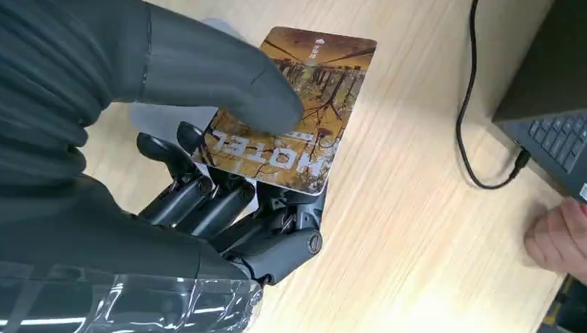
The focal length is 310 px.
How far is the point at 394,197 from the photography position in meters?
0.283

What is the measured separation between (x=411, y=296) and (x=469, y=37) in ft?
0.841

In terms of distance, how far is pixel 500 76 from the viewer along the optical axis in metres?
0.306

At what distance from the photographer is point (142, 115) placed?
20.1 centimetres

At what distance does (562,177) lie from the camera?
358mm

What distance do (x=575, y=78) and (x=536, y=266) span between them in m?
0.268

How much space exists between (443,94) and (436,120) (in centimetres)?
2.5

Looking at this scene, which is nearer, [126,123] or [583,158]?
[126,123]

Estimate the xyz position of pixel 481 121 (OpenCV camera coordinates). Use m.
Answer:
(0.189, -0.045, 0.308)

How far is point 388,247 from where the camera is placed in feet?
0.951

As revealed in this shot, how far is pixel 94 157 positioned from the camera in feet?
0.646

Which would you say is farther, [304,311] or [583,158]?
[583,158]

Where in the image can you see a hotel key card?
(323, 102)

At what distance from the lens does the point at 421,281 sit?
0.314 meters

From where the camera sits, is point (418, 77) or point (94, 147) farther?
point (418, 77)

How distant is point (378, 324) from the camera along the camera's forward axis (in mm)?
301

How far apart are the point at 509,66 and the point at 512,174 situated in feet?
0.369

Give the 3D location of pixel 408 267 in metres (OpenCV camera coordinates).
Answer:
(0.114, 0.100, 0.304)
